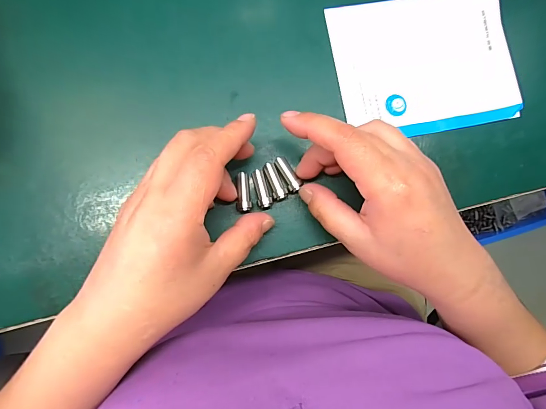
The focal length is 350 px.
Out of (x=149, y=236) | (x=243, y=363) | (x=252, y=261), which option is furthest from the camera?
(x=252, y=261)

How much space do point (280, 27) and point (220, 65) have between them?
0.172 feet

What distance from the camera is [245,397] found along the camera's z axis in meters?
0.19

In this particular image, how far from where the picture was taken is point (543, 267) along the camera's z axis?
114.6 cm

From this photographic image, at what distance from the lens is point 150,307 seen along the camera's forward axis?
18.5 centimetres

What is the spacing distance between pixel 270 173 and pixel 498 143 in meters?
0.19

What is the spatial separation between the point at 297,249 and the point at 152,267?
10.6 centimetres

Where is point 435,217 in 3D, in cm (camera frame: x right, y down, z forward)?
(9.4, 0.7, 19.1)

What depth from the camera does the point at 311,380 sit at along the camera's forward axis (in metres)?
0.20

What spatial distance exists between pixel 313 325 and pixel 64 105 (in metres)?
0.23

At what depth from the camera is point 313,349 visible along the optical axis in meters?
0.21

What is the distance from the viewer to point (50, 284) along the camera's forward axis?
244 mm

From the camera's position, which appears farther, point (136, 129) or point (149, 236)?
point (136, 129)

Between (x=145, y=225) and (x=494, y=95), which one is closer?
(x=145, y=225)

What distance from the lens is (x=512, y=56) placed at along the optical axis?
0.26 m

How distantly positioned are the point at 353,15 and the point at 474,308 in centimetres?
22.6

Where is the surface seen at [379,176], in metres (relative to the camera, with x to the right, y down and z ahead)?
(0.059, -0.015, 0.185)

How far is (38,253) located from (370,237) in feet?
0.72

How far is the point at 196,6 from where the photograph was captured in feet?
0.85

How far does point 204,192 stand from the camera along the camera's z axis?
0.18 metres

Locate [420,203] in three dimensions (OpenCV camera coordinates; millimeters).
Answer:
(83, 0, 187)

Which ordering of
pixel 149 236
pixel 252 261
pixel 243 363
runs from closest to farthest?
pixel 149 236 < pixel 243 363 < pixel 252 261

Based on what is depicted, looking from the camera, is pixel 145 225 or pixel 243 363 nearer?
pixel 145 225
